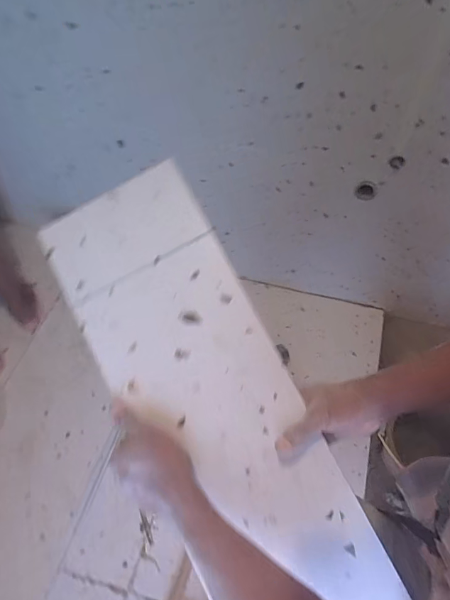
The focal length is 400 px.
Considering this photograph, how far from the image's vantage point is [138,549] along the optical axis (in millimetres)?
1111

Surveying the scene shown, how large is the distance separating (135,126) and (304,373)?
3.060ft

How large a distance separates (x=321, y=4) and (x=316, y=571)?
934mm

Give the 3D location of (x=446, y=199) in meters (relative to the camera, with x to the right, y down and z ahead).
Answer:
(0.592, -0.265, 1.048)

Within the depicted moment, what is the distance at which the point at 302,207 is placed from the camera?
4.036 feet

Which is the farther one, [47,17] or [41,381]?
[41,381]

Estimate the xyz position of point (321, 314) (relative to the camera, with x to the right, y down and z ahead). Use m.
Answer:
(0.377, 0.058, 1.522)

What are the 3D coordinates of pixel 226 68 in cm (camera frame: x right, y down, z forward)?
(0.7, -54.8, 99.6)

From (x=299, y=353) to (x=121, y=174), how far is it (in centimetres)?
83.3

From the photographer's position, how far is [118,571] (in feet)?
3.557

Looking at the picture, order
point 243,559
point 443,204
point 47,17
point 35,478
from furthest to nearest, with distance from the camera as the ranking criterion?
point 35,478 > point 443,204 > point 47,17 > point 243,559

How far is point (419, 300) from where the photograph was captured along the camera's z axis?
140.1 centimetres

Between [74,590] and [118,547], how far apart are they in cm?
14.2

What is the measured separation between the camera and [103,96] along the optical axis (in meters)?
1.099

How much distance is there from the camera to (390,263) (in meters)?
1.312

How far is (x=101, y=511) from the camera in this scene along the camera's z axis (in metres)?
1.150

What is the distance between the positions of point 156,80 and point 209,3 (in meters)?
0.239

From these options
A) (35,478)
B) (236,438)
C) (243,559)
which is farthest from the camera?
(35,478)

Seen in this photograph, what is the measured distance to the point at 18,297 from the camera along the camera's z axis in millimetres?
1498

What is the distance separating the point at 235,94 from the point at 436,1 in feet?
1.481

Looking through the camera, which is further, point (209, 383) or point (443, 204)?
point (443, 204)

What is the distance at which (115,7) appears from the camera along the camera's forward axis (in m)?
0.898
